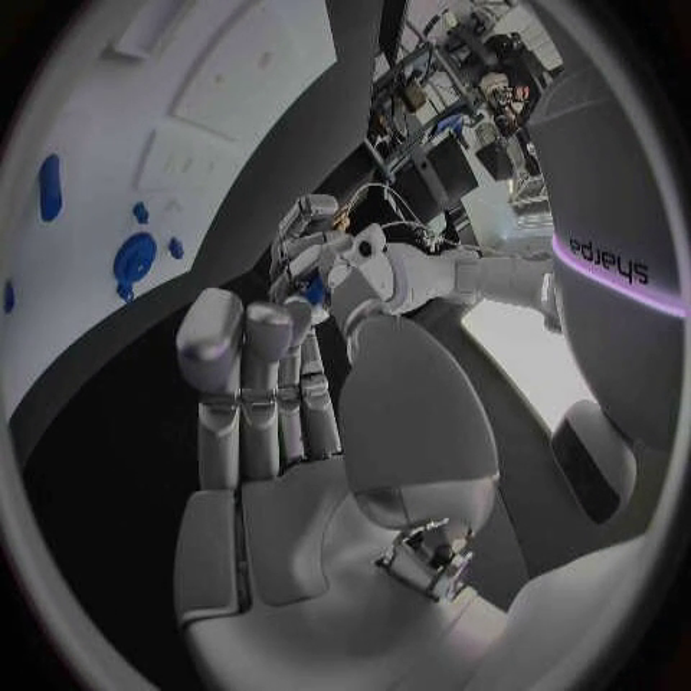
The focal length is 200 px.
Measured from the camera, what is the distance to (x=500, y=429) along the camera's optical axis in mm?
1190

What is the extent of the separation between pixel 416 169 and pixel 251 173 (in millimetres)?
1015

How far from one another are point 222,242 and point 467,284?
0.528m

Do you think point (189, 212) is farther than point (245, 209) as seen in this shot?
No

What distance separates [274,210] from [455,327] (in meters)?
2.233

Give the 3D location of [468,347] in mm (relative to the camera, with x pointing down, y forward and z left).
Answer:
(24, 1792, -1370)

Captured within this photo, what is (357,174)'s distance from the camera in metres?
1.092

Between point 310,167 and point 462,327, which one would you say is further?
point 462,327

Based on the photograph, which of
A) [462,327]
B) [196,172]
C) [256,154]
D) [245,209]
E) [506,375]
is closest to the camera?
[196,172]

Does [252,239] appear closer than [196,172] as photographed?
No

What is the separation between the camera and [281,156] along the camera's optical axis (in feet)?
0.926

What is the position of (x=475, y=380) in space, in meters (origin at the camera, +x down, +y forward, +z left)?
(0.272, 1.547, -1.281)

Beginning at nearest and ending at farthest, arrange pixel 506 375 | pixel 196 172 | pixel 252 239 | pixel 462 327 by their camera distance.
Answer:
pixel 196 172, pixel 252 239, pixel 506 375, pixel 462 327

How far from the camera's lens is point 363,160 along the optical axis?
3.388ft

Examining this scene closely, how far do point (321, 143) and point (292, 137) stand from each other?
0.125 metres

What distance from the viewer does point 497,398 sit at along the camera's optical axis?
4.342 feet

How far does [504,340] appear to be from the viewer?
1491 mm

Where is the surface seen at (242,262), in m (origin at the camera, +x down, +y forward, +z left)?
(-0.216, 0.567, 0.319)

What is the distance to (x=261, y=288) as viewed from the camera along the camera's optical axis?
1.289 m

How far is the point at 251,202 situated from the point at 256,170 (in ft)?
0.273

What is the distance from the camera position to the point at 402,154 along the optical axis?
84.3 centimetres

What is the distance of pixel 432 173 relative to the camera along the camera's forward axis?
84.2 cm

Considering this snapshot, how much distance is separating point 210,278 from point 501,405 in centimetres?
198.2
